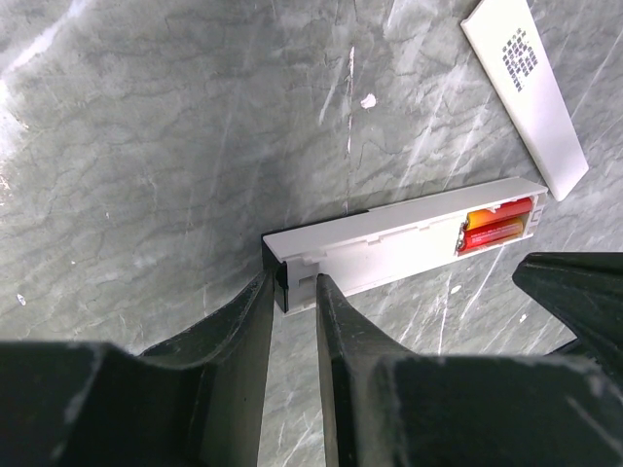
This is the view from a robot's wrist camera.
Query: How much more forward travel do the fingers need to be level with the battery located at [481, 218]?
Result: Counting only the direction the gripper points, the battery located at [481, 218] is ahead of the jaw tips by 40 mm.
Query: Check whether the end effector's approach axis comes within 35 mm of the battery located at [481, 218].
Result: no
